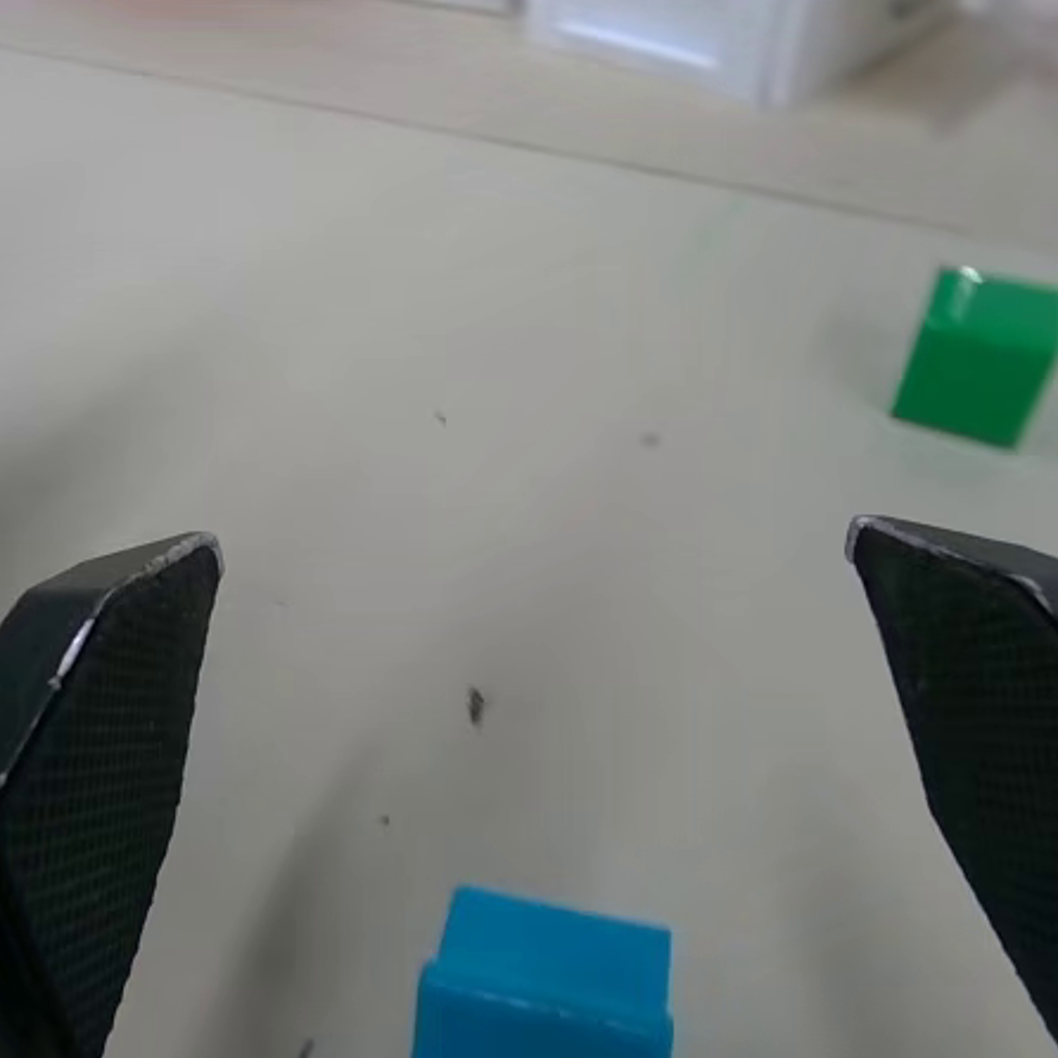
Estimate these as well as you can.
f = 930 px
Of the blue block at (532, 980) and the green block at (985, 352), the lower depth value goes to the blue block.
